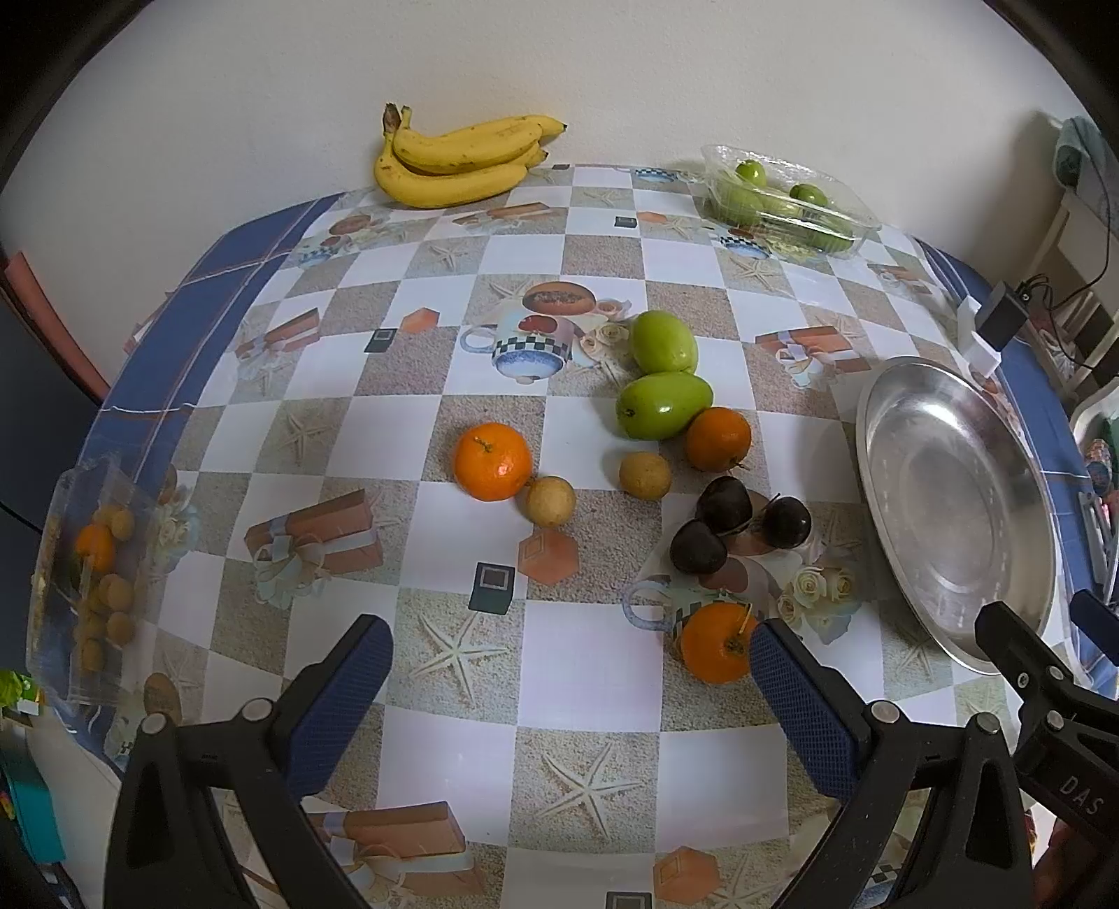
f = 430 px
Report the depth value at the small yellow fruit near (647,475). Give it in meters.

0.211 meters

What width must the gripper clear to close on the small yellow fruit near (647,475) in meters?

0.026 meters

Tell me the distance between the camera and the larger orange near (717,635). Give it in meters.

0.166 meters

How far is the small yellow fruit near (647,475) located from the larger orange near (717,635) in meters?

0.085 meters

